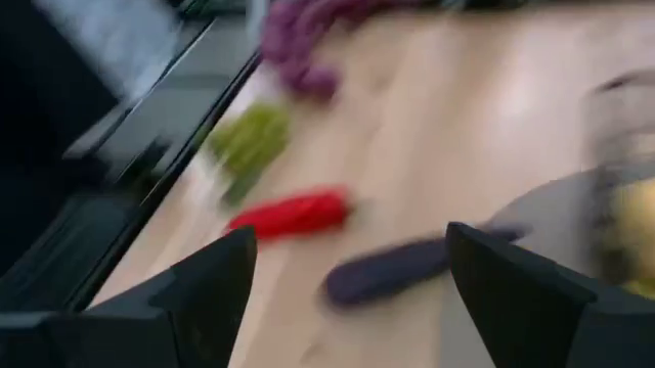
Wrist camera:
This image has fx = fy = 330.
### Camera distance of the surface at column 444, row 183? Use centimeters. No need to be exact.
Looks like 33cm.

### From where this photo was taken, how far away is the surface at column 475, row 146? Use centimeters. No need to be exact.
Roughly 36cm from the viewpoint.

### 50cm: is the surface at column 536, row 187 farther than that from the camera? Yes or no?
no

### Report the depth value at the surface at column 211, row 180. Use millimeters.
Around 412mm.

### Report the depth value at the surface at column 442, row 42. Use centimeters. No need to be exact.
Looks like 50cm.

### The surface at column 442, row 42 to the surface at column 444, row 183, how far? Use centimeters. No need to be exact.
My estimate is 27cm.

